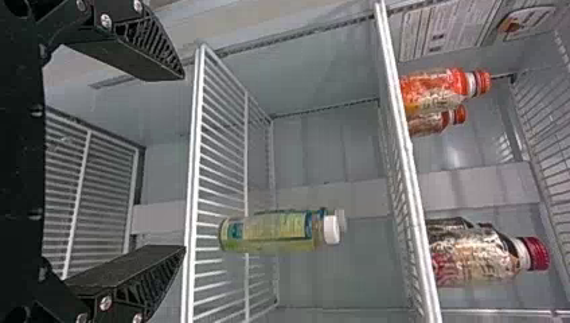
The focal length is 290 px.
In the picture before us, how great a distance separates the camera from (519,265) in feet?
1.082

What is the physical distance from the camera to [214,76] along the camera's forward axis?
507mm

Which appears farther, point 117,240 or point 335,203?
point 117,240

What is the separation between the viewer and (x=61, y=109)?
2.236 ft

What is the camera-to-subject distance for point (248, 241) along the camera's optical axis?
1.454 ft

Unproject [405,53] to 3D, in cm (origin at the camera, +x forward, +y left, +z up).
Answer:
(54.7, -21.8, 20.1)

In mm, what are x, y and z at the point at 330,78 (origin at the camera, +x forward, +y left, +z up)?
(616, -85, 172)

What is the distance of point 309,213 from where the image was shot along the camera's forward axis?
43.1cm

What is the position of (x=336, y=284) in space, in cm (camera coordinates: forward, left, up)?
(65.9, -10.7, -28.2)

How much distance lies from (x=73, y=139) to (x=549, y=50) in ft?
3.367

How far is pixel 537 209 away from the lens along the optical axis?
1.918 ft

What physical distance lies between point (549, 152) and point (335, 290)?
507 mm

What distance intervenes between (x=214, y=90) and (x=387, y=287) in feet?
1.768

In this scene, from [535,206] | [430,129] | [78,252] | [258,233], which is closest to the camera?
[258,233]

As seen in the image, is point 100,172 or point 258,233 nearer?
point 258,233

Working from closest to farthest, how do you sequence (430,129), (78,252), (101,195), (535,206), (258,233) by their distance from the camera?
(258,233) → (430,129) → (535,206) → (78,252) → (101,195)

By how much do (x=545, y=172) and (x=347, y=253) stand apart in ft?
1.398

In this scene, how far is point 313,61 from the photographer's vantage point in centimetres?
55.6

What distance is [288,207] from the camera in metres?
0.711

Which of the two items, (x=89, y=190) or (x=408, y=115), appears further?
(x=89, y=190)

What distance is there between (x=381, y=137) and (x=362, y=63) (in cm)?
20.3

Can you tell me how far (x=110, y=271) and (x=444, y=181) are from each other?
65.4cm

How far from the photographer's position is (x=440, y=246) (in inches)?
13.53
